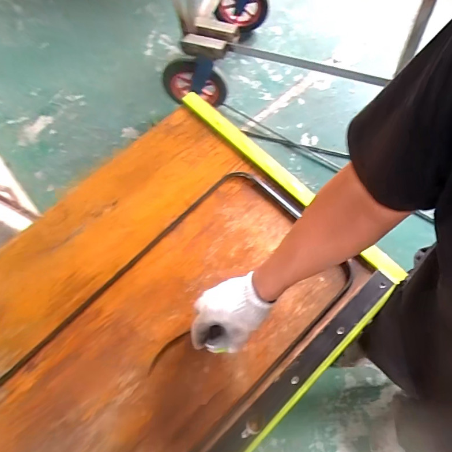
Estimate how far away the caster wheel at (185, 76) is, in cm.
164.9
